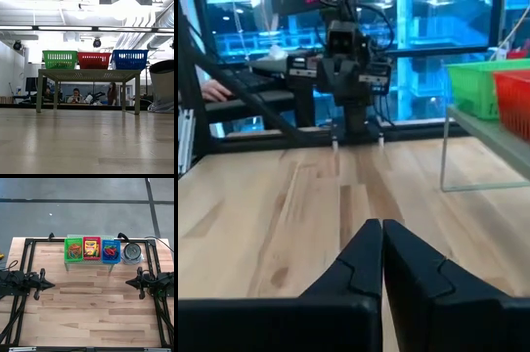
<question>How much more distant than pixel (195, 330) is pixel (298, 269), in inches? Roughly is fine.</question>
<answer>12 inches</answer>
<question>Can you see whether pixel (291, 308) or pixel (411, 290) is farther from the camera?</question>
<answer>pixel (411, 290)</answer>
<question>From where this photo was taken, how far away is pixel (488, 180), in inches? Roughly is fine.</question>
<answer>21 inches</answer>
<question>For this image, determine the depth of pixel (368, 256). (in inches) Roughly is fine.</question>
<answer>3 inches</answer>
